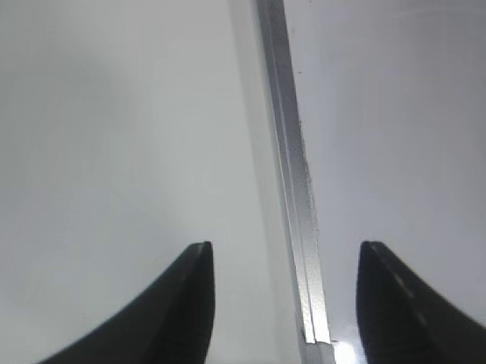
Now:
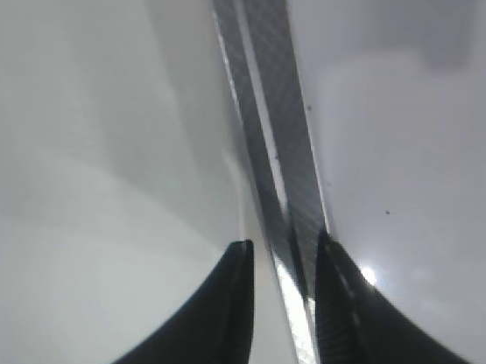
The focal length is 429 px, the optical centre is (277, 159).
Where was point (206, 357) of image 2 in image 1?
on the gripper
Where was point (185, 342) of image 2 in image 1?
on the gripper
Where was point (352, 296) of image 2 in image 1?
on the gripper
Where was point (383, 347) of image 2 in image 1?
on the gripper
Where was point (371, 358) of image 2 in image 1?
on the gripper
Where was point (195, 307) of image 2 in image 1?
on the gripper
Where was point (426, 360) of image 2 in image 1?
on the gripper
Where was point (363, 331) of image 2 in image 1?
on the gripper
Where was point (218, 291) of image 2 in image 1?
on the gripper
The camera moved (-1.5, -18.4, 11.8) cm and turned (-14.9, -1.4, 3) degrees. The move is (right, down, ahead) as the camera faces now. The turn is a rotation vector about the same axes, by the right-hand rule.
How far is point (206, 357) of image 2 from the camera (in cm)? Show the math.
Same point in image 1: it moves with the camera, so can't triangulate
Estimated depth ≈ 6.8 cm
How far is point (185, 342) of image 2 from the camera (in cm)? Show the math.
Same point in image 1: it moves with the camera, so can't triangulate
Estimated depth ≈ 7.4 cm
